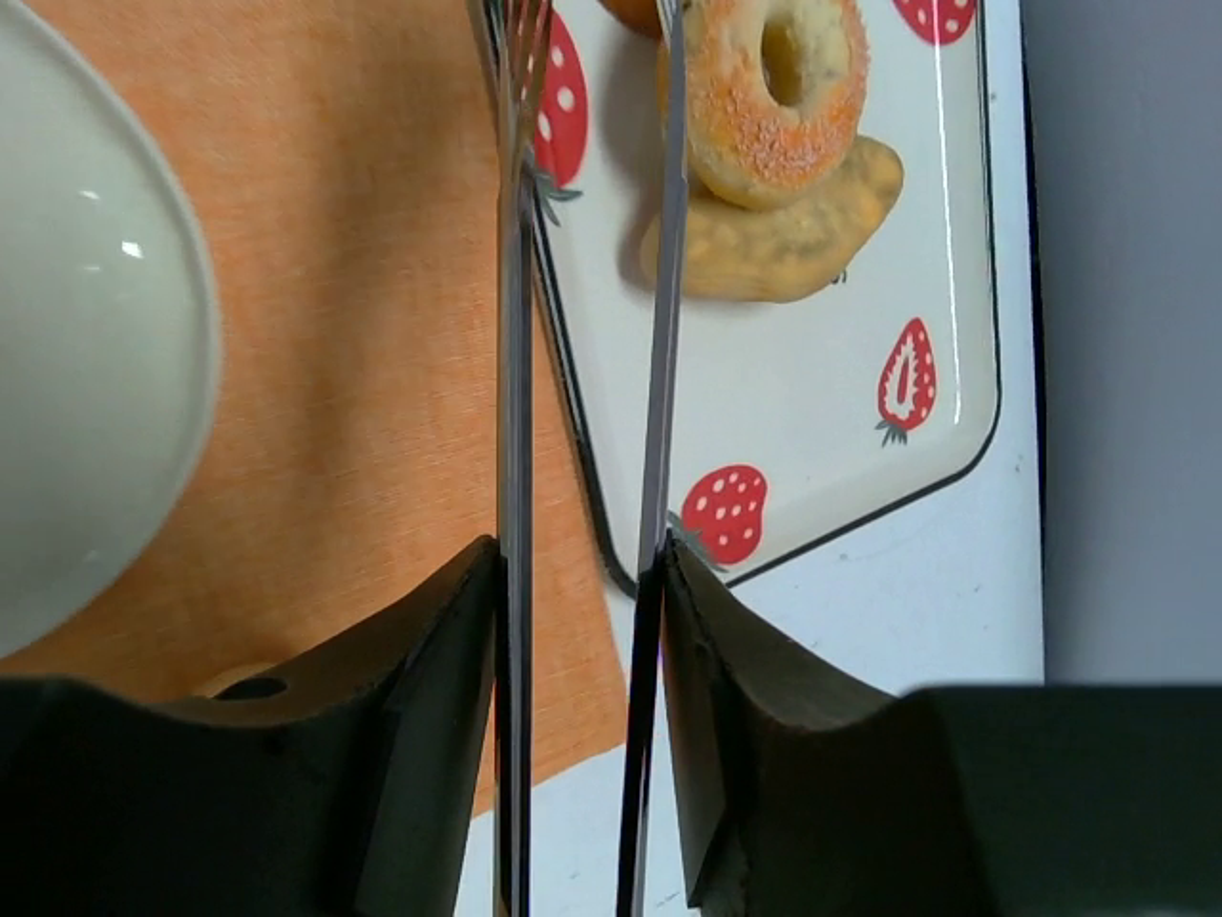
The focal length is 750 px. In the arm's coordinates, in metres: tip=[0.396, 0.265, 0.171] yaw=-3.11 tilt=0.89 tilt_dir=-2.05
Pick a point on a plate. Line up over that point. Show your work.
Plate: pixel (107, 295)
Spot straight below the gripper: (392, 466)
Gap right in the picture ≈ -0.082 m
Gap up in the picture ≈ 0.057 m
Picture right, in the arm's axes = (cos(yaw), sin(yaw)) = (cos(-3.11), sin(-3.11)) = (-1.000, -0.032)
Picture up, in the arm's axes = (-sin(yaw), cos(yaw)) = (0.032, -1.000)
Move = gap right × picture right + gap up × picture up = -0.082 × (-1.000, -0.032) + 0.057 × (0.032, -1.000) = (0.084, -0.054) m
Goal = tip + move = (0.396, 0.265) + (0.084, -0.054) = (0.480, 0.211) m
Length of the move = √(0.084² + (-0.054)²) = 0.100 m
Lined up to begin with (within 0.02 m)? 0.100 ≥ 0.02, so no
